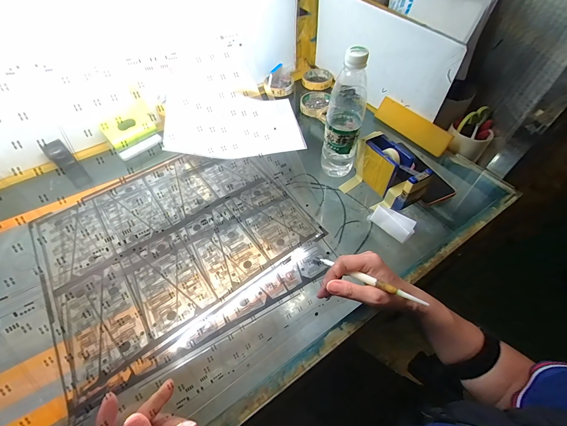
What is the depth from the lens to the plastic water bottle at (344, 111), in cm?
47.3
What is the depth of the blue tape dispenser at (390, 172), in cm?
49.2
